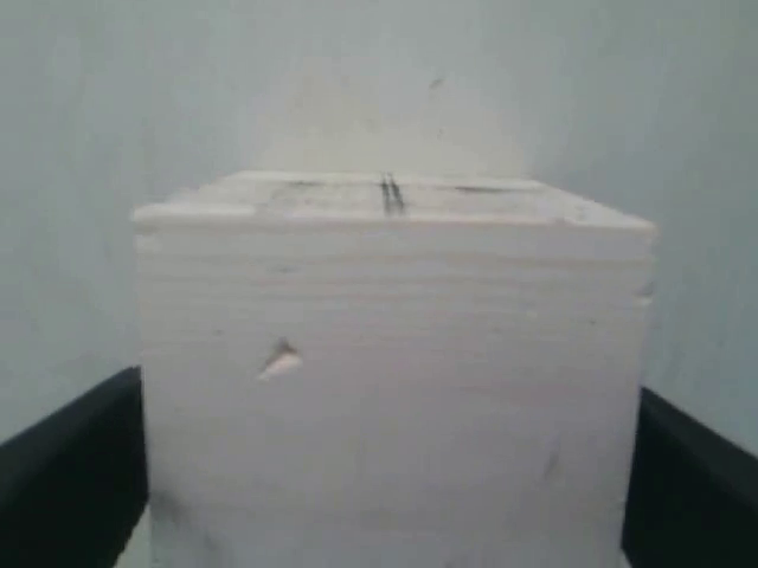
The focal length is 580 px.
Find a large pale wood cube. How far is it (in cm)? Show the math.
Position in the image: (391, 363)
Edge pixels: (145, 370), (638, 370)
Size in pixels = 638 - 145 = 493 px
Real size ≈ 7.7 cm
Distance = focal length * real size / size in pixels = 580 * 7.7 / 493 = 9.1 cm
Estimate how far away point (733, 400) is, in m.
0.178
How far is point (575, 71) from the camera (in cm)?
15.9
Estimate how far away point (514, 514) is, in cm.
9.7
